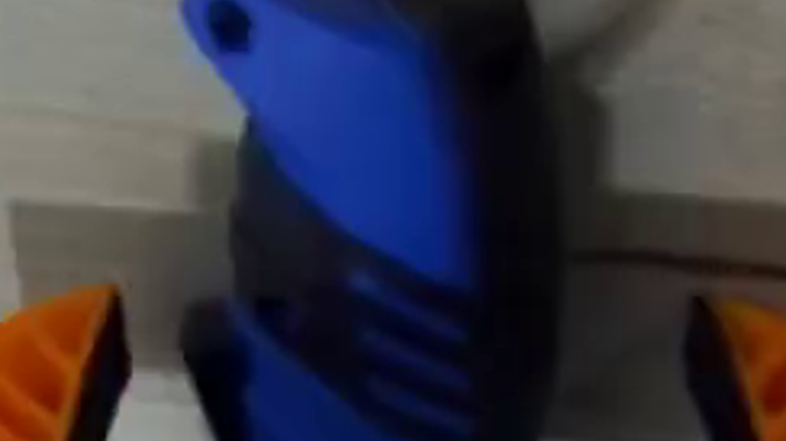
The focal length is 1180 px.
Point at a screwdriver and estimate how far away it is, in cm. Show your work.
Position in the image: (365, 320)
Edge pixels: (208, 410), (546, 406)
Apparent size = √((546 - 208)² + (410 - 406)²) = 338 px
Physical size ≈ 5.5 cm
Distance = focal length · physical size / apparent size = 1180 · 5.5 / 338 = 19.2 cm
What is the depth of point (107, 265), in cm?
21.1
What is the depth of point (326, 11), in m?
0.173
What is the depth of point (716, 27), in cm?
17.8
